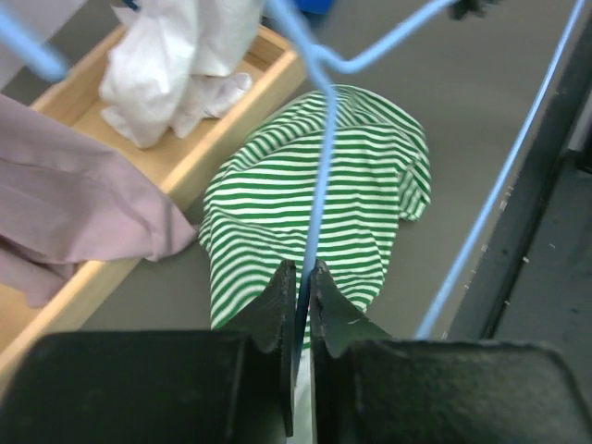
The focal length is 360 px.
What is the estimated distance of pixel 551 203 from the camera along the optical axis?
402 mm

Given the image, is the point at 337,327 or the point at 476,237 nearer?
the point at 337,327

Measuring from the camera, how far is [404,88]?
0.471 m

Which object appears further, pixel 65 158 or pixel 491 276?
pixel 491 276

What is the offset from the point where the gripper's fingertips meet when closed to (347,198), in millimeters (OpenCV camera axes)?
(46, -44, 217)

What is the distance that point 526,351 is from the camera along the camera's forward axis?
0.108 ft

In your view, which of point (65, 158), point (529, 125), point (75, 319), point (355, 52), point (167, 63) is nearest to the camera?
point (65, 158)

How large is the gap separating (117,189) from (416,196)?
0.311 metres

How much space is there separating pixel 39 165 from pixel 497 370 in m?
0.351

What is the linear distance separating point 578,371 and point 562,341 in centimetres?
2.8

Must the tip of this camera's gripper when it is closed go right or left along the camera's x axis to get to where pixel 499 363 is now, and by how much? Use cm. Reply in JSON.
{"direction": "right", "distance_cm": 1.7}

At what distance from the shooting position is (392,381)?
1.23 inches

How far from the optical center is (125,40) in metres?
0.385

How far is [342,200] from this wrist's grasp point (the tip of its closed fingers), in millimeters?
224

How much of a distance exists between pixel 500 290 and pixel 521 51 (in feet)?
1.056

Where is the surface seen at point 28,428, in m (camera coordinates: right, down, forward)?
(-0.022, 0.017, 0.029)

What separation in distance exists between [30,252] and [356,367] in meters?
0.437

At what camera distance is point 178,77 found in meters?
0.361

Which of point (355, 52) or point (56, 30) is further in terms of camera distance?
point (56, 30)

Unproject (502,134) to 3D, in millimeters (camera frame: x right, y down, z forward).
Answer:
(246, -107, 436)

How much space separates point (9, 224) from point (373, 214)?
329mm

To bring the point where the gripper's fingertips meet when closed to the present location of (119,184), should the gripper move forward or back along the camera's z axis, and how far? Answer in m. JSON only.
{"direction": "forward", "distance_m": 0.191}

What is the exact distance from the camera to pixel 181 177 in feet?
1.312

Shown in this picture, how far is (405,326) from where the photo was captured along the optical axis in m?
0.375

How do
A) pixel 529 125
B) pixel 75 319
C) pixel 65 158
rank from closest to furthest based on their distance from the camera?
1. pixel 65 158
2. pixel 75 319
3. pixel 529 125

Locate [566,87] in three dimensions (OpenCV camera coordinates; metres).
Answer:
(0.338, -0.172, 0.454)

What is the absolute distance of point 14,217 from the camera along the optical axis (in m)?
0.301
